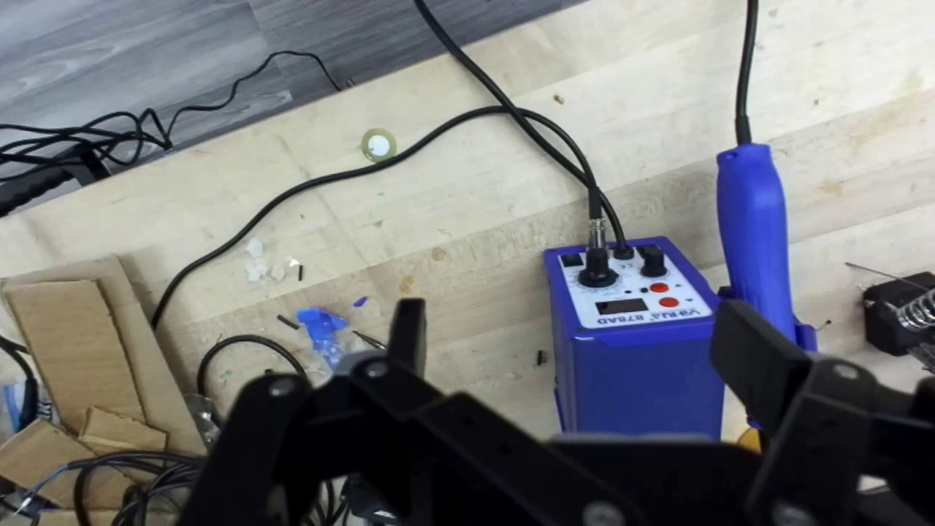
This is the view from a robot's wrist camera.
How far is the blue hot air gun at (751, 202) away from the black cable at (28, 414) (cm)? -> 62.8 centimeters
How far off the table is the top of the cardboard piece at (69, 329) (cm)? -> 3.8 centimeters
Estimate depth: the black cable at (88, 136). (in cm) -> 66.6 centimeters
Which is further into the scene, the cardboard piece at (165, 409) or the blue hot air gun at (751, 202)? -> the cardboard piece
